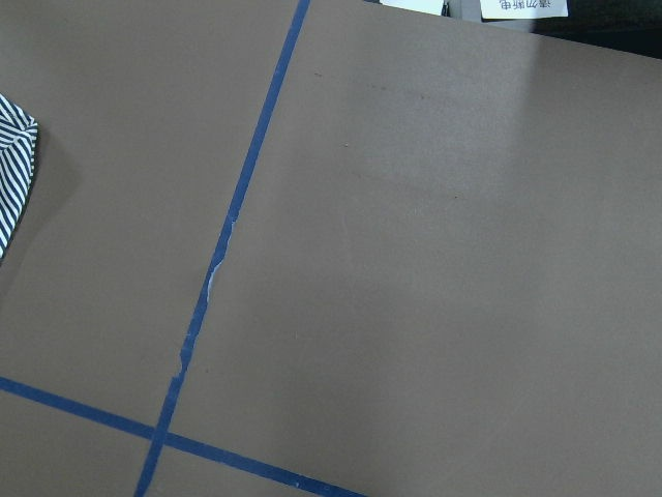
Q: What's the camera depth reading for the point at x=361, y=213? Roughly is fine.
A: approximately 16 in
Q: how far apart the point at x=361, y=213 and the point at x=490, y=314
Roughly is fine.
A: approximately 5 in
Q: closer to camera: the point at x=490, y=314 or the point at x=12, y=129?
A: the point at x=490, y=314
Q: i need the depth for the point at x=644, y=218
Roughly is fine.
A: approximately 15 in
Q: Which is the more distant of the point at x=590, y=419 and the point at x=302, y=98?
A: the point at x=302, y=98
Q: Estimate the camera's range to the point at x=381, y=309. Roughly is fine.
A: approximately 15 in
